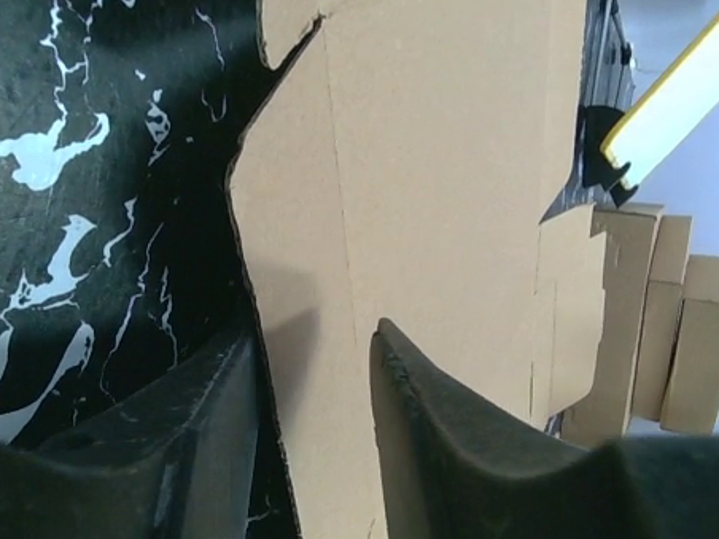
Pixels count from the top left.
Question: The spot at pixel x=505, y=209 — depth? Tell me briefly.
Answer: 34.3 cm, roughly.

Question: How much is the distance from the spot at pixel x=427, y=53 to the spot at pixel x=460, y=193? Tell me briefly.
Answer: ~7.4 cm

Question: Which is the closer of the two, the spot at pixel x=207, y=493 or the spot at pixel x=427, y=220? Tell me briefly.
Answer: the spot at pixel x=207, y=493

Question: Range to the spot at pixel x=460, y=193? Tell me briefly.
Answer: 27.6 cm or so.

Question: How far are the spot at pixel x=505, y=209 and the spot at pixel x=427, y=220 from each other? Tell me briefly.
Answer: roughly 11.3 cm

Question: Tell which is farther away: the spot at pixel x=427, y=53 or the spot at pixel x=589, y=38. Tell me briefly.
Answer: That would be the spot at pixel x=589, y=38.

Question: what depth is the spot at pixel x=713, y=245 at
Tell me briefly.
Answer: It's roughly 84.4 cm from the lens.

